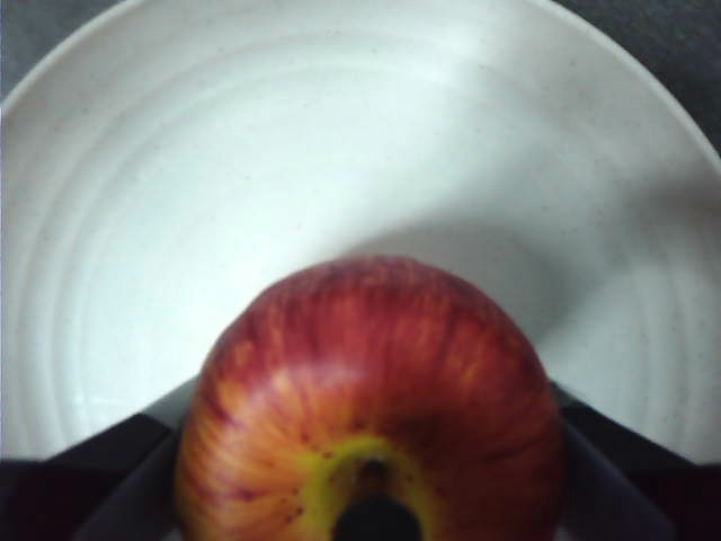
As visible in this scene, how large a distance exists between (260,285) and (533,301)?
7.2 centimetres

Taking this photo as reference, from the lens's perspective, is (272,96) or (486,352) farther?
(272,96)

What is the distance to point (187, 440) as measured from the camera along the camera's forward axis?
3.13 inches

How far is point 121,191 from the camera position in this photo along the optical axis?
5.04 inches

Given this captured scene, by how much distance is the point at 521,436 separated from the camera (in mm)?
76

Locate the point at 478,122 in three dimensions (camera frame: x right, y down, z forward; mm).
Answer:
(27, -36, 125)

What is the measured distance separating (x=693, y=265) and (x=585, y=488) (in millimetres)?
97

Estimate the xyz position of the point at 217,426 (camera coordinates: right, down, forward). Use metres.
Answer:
(-0.022, 0.023, 0.075)

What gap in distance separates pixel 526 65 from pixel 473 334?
0.074m

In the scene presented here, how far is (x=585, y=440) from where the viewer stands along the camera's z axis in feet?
0.257

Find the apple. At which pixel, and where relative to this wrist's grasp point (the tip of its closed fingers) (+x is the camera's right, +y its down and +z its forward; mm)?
[371,384], offset (0, -9, -62)

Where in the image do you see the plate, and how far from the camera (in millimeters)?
(283, 169), 132 millimeters

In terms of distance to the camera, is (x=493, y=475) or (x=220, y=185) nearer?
(x=493, y=475)

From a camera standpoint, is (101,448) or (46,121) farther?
(46,121)

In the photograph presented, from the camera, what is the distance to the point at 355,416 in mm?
72

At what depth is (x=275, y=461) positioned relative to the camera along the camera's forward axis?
0.073m

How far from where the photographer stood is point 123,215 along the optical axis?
0.130 metres

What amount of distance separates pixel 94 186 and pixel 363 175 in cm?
6.6

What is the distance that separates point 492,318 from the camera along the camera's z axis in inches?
3.19
